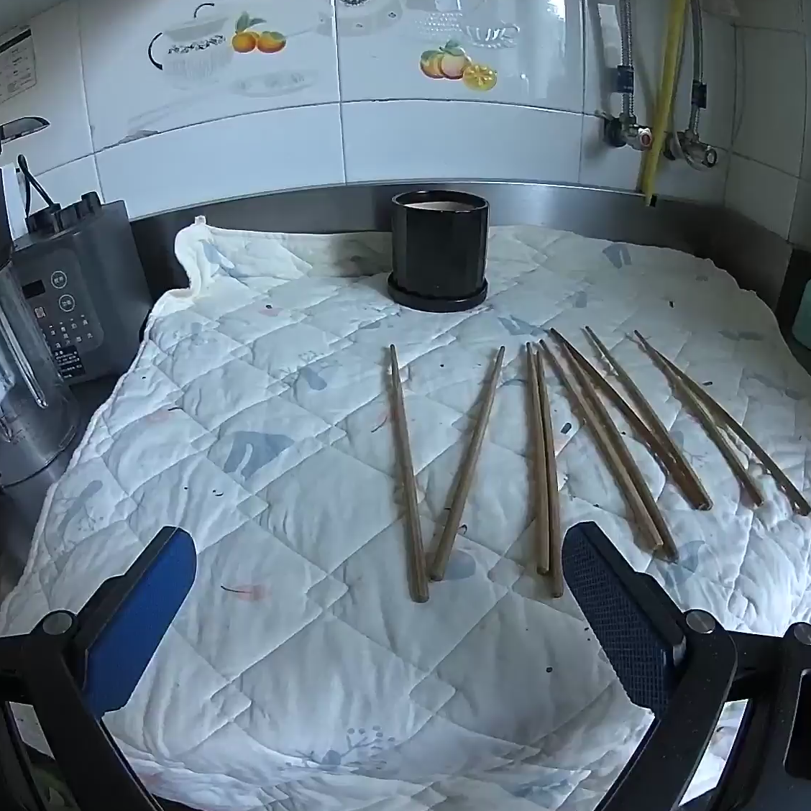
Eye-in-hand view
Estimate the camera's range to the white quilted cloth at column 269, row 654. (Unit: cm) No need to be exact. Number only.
19
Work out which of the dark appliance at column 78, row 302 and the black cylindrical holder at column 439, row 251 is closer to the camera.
dark appliance
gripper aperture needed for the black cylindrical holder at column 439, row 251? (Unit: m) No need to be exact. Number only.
0.10
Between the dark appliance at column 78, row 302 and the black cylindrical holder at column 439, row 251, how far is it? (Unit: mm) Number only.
363
